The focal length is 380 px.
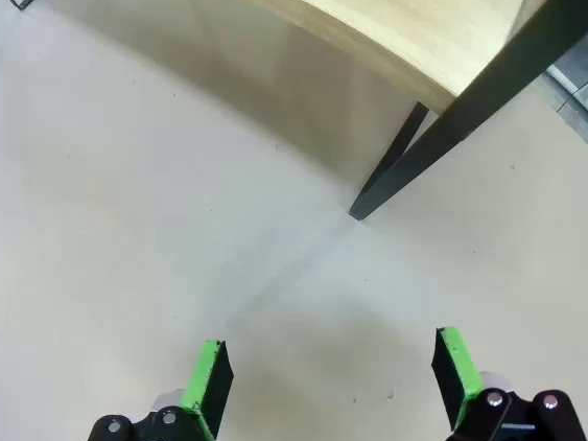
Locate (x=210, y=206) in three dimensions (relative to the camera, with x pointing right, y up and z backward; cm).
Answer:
(-6.1, 1.1, -27.2)

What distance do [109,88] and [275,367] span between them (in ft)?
0.852

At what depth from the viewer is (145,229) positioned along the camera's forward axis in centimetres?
26.6

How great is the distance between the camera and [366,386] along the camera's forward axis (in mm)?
255

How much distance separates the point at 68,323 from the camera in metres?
0.251

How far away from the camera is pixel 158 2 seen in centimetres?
30.1

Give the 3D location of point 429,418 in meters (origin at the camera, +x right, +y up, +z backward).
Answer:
(0.106, -0.150, -0.252)

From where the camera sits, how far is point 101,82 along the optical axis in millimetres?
282

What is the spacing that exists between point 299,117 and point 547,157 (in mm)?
232

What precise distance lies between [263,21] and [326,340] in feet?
0.874

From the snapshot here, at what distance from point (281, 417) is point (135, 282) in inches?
5.72

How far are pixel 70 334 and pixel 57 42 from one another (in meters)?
0.273

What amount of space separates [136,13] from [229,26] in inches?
3.74

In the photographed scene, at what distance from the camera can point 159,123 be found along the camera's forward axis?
278mm

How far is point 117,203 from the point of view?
0.267 metres

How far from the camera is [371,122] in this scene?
0.951 feet

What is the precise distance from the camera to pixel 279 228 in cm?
27.2

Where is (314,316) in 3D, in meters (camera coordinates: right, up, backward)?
(0.015, -0.067, -0.263)
